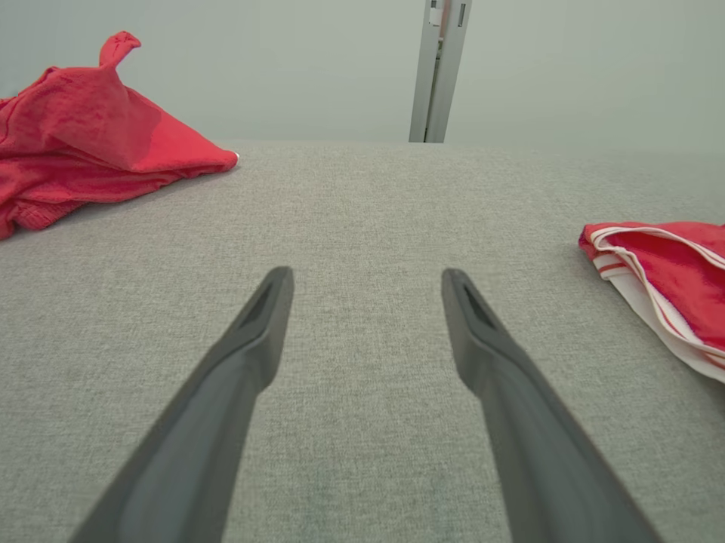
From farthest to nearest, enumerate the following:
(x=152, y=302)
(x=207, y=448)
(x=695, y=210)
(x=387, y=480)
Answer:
(x=695, y=210) > (x=152, y=302) > (x=387, y=480) > (x=207, y=448)

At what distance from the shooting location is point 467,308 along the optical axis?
88mm

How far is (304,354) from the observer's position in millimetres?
199

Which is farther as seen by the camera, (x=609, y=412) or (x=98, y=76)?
(x=98, y=76)

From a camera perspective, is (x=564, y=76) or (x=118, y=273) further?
(x=564, y=76)

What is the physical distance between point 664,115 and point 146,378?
1028 mm

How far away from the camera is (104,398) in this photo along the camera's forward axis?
175 millimetres

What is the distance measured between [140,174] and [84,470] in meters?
0.23

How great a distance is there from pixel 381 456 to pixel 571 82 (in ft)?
2.67

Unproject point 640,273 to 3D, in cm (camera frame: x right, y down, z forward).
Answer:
(16.9, 0.1, 22.1)

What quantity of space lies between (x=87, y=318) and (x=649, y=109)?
1.01 metres

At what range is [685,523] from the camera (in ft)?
0.51

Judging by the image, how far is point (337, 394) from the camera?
18.4 centimetres

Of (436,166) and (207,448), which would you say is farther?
(436,166)

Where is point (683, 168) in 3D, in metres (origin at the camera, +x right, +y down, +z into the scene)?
(0.385, -0.124, 0.428)

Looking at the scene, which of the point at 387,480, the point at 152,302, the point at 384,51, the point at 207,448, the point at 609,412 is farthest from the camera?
the point at 384,51

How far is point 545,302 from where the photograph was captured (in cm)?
23.4

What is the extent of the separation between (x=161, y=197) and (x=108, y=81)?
0.10 metres

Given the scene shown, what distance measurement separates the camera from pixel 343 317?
0.22m

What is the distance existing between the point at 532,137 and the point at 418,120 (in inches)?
9.87

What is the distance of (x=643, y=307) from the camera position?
0.23m

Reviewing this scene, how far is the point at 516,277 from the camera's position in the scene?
0.25 meters

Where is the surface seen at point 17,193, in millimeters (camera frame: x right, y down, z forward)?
(-251, -57, 252)
